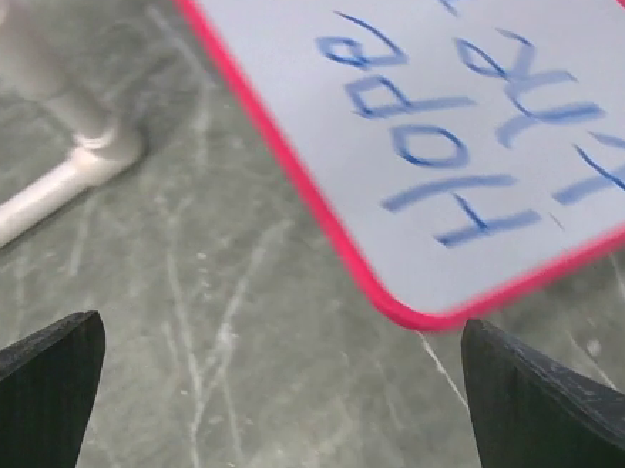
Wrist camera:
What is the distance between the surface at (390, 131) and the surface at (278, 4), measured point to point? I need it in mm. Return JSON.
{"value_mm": 88}
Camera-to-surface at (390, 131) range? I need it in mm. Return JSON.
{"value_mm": 271}
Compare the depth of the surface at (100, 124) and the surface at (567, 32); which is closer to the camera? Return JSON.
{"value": "surface at (567, 32)"}
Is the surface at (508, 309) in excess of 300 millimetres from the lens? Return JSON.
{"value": true}
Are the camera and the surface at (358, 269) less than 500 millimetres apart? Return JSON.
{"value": true}
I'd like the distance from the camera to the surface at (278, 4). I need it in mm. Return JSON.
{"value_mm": 301}
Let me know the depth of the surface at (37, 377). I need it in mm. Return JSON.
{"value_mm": 110}
